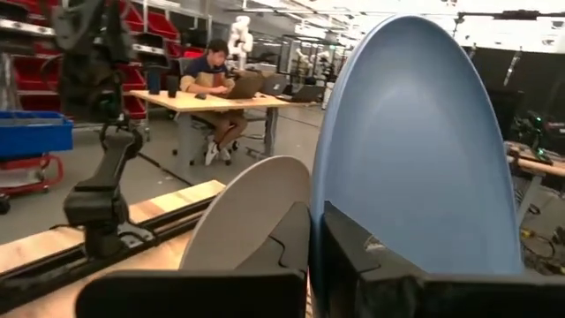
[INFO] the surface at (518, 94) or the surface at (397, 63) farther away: surface at (518, 94)
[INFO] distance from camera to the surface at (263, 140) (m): 3.84
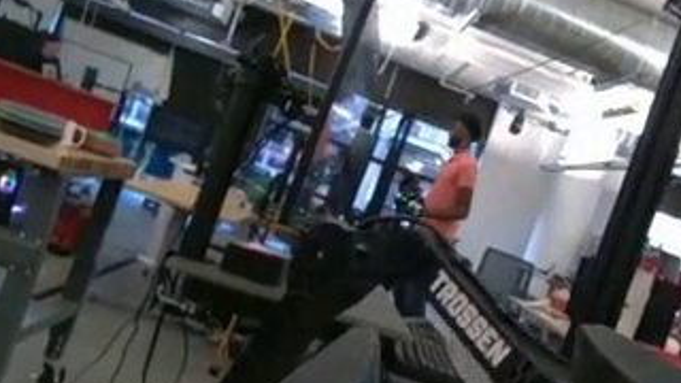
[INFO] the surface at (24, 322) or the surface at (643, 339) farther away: surface at (643, 339)
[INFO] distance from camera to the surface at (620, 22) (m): 4.30
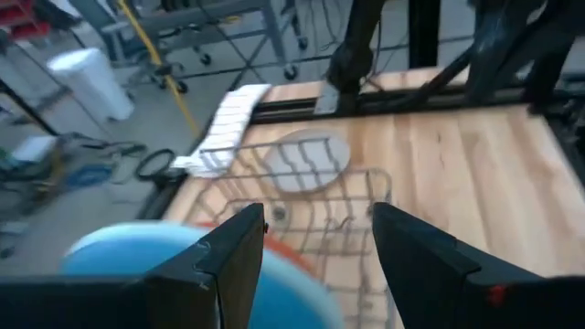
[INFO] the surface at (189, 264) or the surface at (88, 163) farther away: surface at (88, 163)
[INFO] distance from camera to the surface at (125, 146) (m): 2.48
